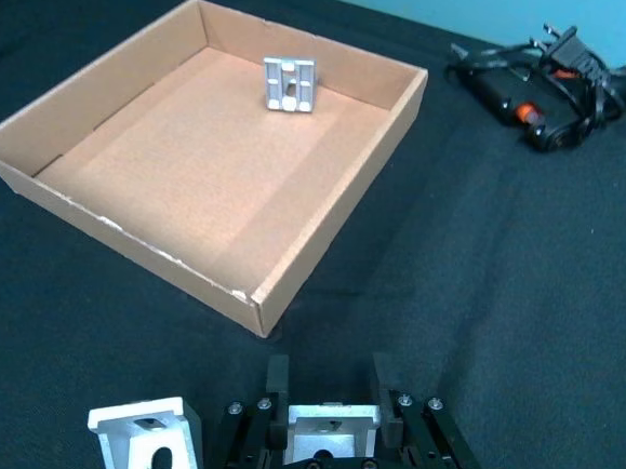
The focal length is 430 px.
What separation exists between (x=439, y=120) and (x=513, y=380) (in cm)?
19.1

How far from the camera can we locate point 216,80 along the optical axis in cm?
34.0

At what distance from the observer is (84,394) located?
0.654 ft

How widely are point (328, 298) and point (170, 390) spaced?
0.092 meters

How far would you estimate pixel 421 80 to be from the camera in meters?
0.281

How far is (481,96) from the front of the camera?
1.080 feet

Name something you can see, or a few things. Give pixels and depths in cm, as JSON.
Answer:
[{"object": "boxed angle iron", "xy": [290, 85], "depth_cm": 30.0}, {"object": "silver angle iron", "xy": [329, 433], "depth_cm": 15.9}]

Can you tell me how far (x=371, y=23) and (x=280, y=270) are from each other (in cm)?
30.1

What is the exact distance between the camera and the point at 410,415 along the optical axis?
13.5 centimetres

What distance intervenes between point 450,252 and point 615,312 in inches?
3.54

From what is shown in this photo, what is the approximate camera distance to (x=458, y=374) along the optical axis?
8.29 inches

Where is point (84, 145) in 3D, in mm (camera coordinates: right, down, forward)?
(-161, -63, 293)

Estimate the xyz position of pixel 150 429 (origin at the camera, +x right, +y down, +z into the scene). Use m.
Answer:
(-0.069, 0.084, 0.179)

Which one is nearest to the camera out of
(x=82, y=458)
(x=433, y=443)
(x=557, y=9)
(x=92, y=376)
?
(x=433, y=443)

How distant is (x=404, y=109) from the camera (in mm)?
273

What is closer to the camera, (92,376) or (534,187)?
(92,376)

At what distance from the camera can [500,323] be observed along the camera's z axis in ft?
0.744

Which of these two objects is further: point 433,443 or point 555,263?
point 555,263
